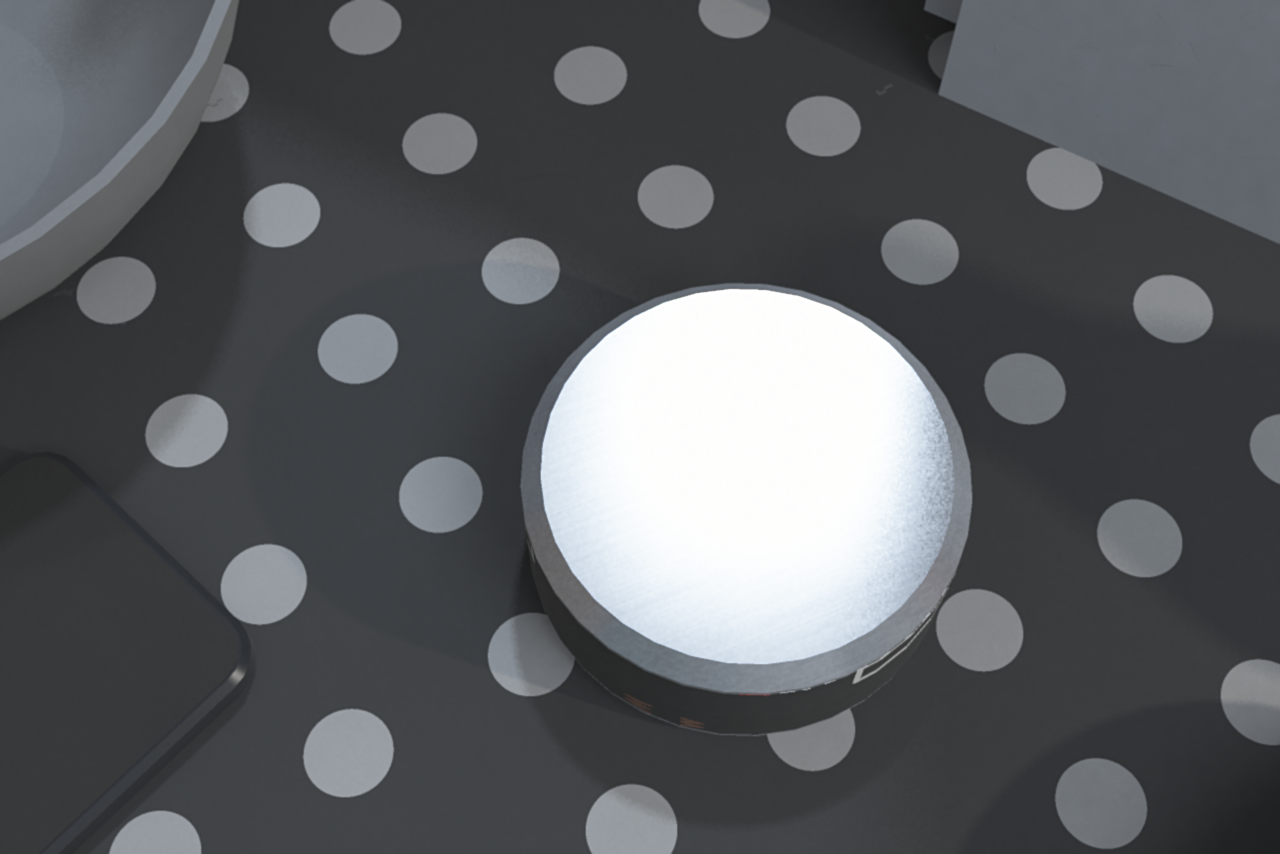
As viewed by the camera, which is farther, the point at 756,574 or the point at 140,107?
the point at 140,107

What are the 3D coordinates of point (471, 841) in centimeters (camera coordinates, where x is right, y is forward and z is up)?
(-3.2, 31.0, -7.8)

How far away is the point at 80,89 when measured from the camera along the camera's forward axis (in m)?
0.38

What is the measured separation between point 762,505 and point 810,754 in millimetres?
52

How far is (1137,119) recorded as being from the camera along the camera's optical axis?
361 mm

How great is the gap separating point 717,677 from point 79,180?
19.0 centimetres

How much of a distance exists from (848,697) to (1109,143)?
0.485 ft

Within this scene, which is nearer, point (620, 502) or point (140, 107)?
point (620, 502)

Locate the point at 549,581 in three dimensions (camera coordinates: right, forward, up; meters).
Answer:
(-0.017, 0.300, -0.028)

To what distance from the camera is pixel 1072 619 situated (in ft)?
1.08

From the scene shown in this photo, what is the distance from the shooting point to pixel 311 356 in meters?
0.36

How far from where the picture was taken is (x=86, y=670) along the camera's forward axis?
31.6 centimetres

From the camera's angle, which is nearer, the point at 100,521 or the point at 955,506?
the point at 955,506

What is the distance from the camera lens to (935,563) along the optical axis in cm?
29.8

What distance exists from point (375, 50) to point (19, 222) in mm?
92

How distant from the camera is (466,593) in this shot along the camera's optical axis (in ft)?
1.09

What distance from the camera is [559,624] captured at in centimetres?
31.4
